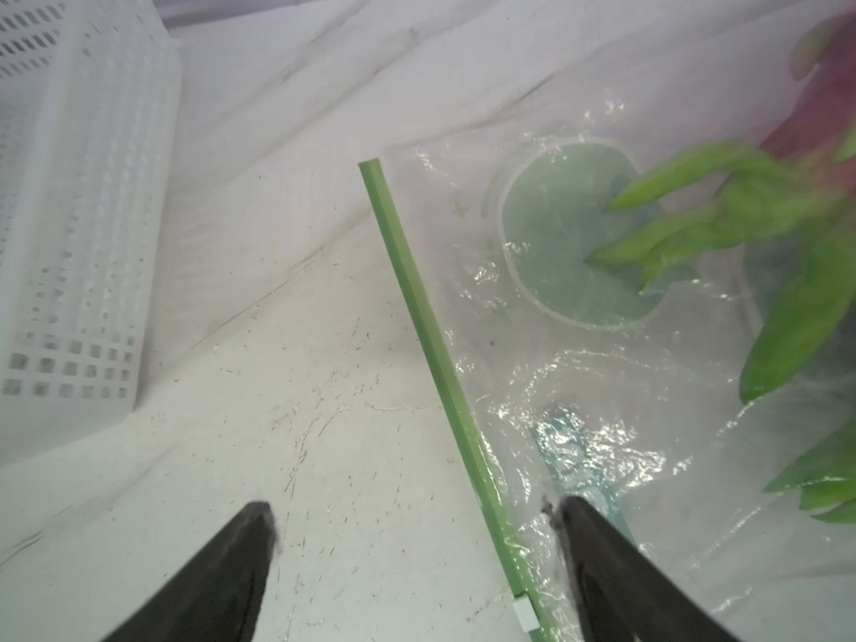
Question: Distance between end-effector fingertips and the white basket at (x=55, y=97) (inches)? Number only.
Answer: 9.2

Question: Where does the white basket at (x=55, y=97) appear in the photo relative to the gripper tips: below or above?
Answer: above

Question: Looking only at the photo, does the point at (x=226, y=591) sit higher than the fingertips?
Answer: no

